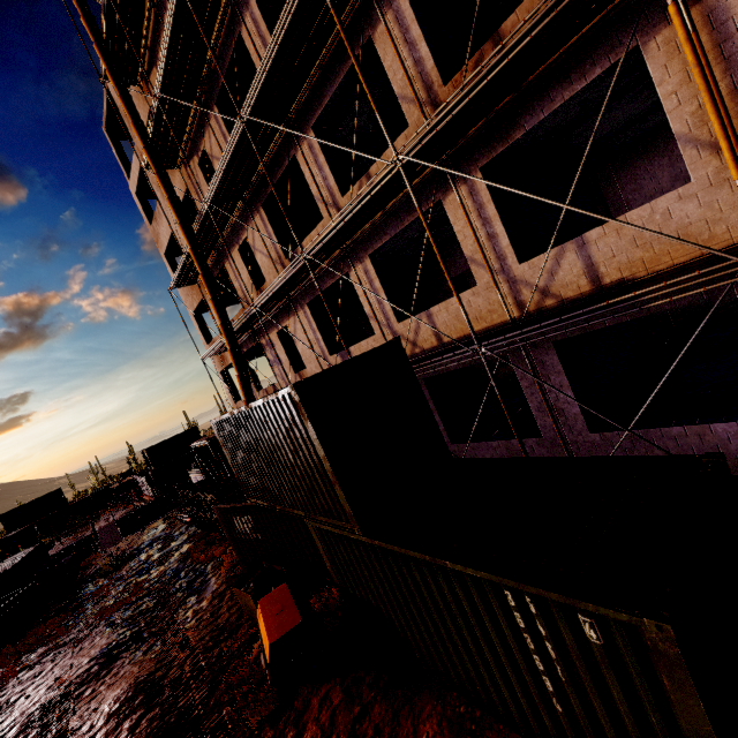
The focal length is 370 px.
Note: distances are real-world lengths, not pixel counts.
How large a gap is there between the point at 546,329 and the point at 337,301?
1037 centimetres

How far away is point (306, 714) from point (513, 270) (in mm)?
9278

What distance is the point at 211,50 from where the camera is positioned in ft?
32.3

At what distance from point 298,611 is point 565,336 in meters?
7.62

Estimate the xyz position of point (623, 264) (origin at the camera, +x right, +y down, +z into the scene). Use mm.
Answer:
(4560, -1871, 6617)

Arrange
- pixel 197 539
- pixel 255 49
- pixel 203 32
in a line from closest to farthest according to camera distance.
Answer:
pixel 203 32, pixel 255 49, pixel 197 539

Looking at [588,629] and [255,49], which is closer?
[588,629]

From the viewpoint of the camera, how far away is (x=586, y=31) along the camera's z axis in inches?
224

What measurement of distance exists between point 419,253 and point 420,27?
942 centimetres

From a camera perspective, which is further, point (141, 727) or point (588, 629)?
point (141, 727)

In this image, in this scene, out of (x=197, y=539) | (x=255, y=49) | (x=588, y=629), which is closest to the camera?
(x=588, y=629)

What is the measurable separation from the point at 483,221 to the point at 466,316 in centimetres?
245

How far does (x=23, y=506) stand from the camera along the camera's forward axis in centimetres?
4522

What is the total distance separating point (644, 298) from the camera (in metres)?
5.13

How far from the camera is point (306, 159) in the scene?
36.0 feet

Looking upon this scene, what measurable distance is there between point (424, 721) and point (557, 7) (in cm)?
983

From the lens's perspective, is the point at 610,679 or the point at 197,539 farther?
the point at 197,539

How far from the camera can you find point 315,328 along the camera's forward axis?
46.4ft

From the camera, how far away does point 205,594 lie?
12461mm

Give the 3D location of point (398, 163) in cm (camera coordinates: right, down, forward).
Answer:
(56, -395, 708)

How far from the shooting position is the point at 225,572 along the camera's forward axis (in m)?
13.2

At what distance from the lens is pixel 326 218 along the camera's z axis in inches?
455

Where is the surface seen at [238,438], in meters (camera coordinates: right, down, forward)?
(-3.22, 1.72, 9.08)
